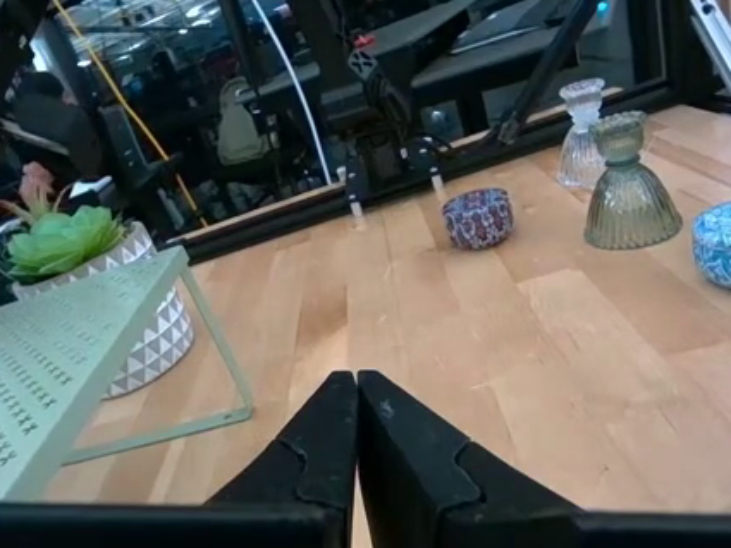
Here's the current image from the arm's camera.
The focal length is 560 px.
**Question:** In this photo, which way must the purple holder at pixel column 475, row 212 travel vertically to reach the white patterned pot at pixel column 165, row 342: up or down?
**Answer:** down

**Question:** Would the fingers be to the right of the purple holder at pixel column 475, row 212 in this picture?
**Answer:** no

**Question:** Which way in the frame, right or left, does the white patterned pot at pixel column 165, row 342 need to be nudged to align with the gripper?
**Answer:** right

